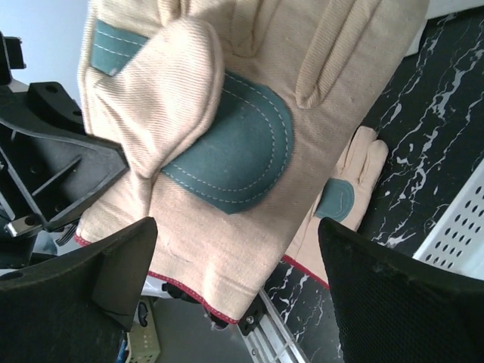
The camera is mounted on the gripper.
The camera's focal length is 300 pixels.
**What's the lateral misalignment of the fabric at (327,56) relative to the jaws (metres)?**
0.035 metres to the right

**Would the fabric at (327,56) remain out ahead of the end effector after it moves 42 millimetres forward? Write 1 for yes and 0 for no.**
0

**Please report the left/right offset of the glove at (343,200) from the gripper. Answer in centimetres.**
15.0 centimetres to the right

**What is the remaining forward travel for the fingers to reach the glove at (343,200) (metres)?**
0.183 metres

